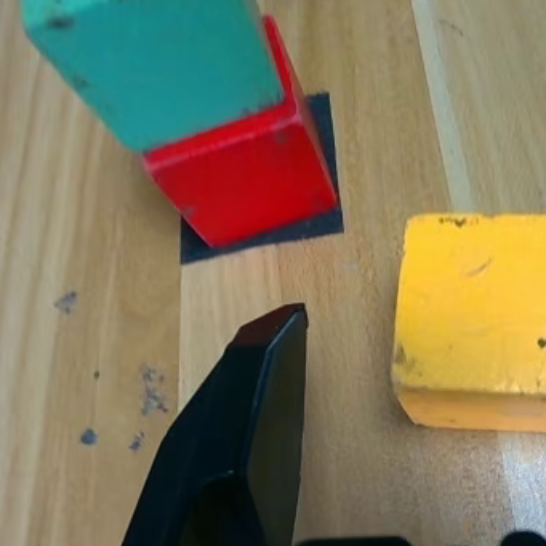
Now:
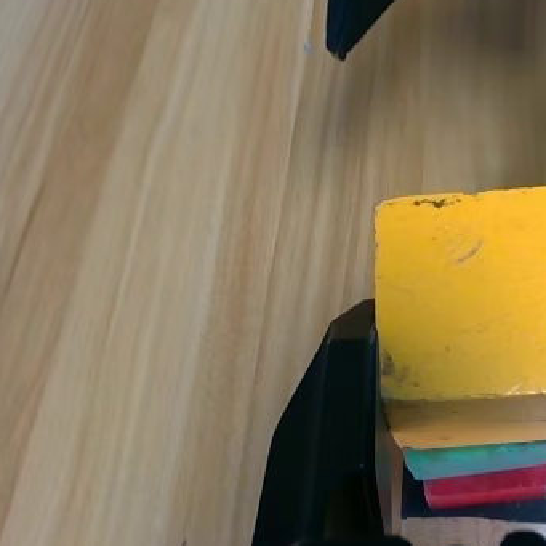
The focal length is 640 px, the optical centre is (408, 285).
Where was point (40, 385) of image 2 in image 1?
out of view
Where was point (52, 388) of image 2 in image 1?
out of view
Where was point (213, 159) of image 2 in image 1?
out of view
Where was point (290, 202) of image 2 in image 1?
hidden
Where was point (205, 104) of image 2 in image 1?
out of view
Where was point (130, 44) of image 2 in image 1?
out of view
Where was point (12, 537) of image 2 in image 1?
out of view
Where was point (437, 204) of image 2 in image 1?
moved
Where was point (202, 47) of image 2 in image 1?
out of view
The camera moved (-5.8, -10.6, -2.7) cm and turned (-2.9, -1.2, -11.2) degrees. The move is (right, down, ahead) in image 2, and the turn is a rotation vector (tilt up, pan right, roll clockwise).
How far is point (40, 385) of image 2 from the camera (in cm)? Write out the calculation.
Same point in image 1: out of view, so can't triangulate
Estimated depth: about 24.0 cm
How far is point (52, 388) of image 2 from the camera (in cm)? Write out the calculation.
Same point in image 1: out of view, so can't triangulate
Estimated depth: about 23.9 cm
